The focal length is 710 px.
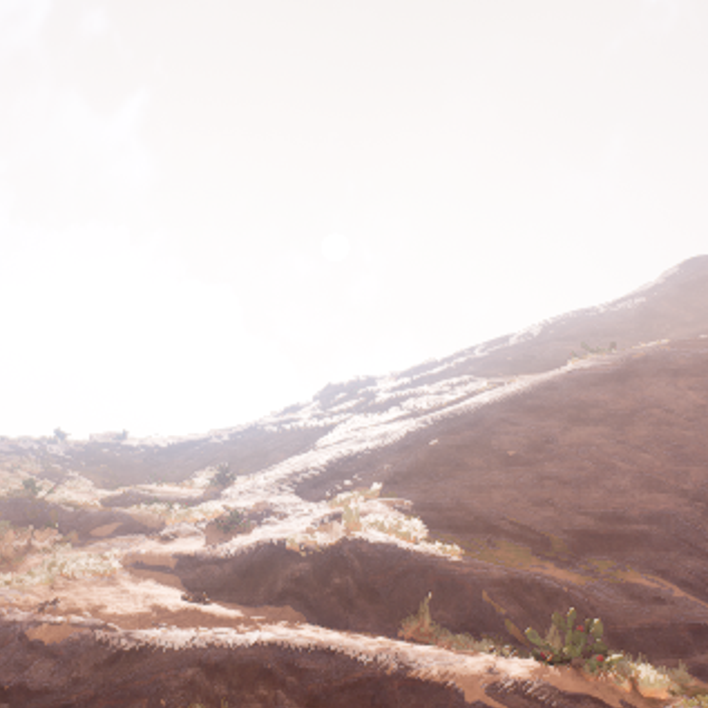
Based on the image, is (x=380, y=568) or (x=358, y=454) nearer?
(x=380, y=568)

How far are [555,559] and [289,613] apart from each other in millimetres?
4196

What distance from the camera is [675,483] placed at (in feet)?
45.7

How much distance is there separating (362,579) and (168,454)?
21075 mm

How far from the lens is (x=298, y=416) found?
32.1m

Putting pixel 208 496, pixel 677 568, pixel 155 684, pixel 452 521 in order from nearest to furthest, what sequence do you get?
pixel 155 684 → pixel 677 568 → pixel 452 521 → pixel 208 496

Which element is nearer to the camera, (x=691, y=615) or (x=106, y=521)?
(x=691, y=615)

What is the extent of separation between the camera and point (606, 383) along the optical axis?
1753cm

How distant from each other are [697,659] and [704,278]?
2808cm

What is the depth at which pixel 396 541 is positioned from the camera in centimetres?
1099

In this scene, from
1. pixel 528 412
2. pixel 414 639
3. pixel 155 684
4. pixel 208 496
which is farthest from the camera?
pixel 208 496

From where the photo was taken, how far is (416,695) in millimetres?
7036

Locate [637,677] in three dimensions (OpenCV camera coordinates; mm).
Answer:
(2521, 2946, 7345)

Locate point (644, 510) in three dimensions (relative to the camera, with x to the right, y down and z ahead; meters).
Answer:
(4.75, 2.58, 13.20)

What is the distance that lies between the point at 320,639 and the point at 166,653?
1747 mm

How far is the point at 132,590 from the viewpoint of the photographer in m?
11.0

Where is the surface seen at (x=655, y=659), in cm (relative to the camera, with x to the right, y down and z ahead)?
(342, 354, 937)

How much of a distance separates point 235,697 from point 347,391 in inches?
1249

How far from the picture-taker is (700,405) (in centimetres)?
1622

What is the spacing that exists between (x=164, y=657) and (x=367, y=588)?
326cm

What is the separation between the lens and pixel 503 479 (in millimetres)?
14457

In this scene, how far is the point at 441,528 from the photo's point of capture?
12.7m
